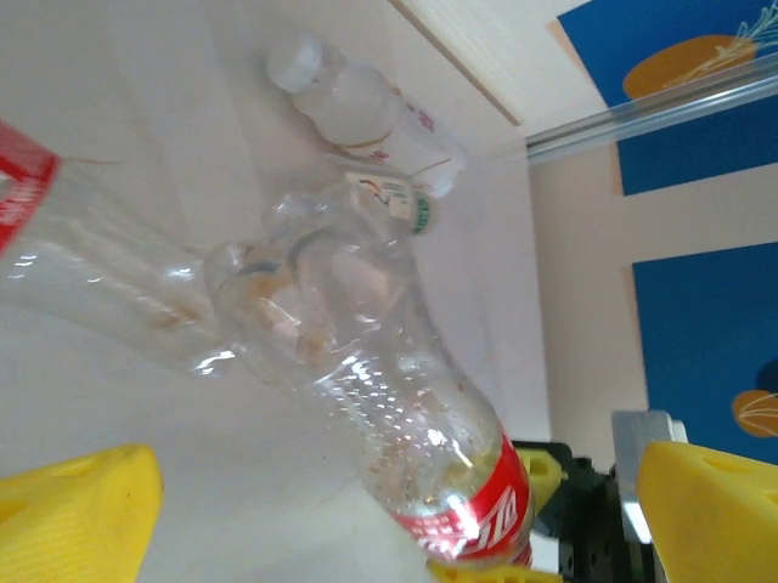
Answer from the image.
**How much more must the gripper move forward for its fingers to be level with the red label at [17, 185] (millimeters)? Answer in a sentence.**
Depth-wise, along the approach, the red label at [17, 185] lies in front of the fingers by 98 mm.

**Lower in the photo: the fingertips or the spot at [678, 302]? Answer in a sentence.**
In the photo, the fingertips appear lower than the spot at [678, 302].

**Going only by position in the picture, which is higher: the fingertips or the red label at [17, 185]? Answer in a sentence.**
In the picture, the red label at [17, 185] appears higher than the fingertips.

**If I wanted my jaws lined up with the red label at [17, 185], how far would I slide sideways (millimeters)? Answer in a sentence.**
Relative to the jaws, the side-to-side position of the red label at [17, 185] is 135 mm left.

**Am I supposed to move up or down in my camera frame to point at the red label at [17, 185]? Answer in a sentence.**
For the fingers to point right at the red label at [17, 185], the wrist-cam view says move up.

